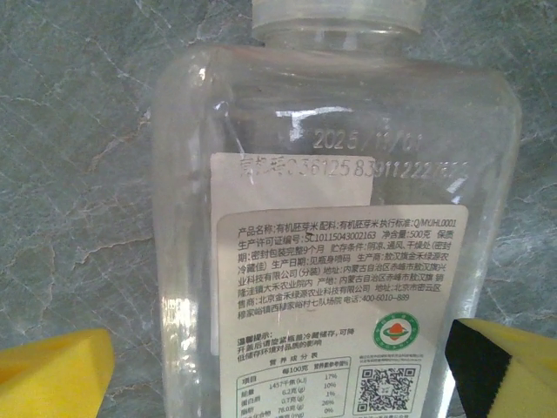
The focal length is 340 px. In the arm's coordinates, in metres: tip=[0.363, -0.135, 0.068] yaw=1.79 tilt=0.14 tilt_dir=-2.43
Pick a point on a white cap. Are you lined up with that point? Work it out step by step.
White cap: pixel (403, 13)
Going straight down, the gripper lands at: (278, 334)
Gap right in the image ≈ 0.039 m
Gap up in the image ≈ 0.087 m
Image right, in the arm's axes = (cos(yaw), sin(yaw)) = (cos(1.79), sin(1.79)) = (-0.217, 0.976)
Image up, in the arm's axes = (-sin(yaw), cos(yaw)) = (-0.976, -0.217)
Move = gap right · image right + gap up · image up = 0.039 · (-0.217, 0.976) + 0.087 · (-0.976, -0.217) = (-0.093, 0.019) m
Target = tip + move = (0.363, -0.135) + (-0.093, 0.019) = (0.270, -0.116) m
Distance to move = √((-0.093)² + 0.019²) = 0.095 m
Lined up (within 0.02 m)? 0.095 ≥ 0.02, so no
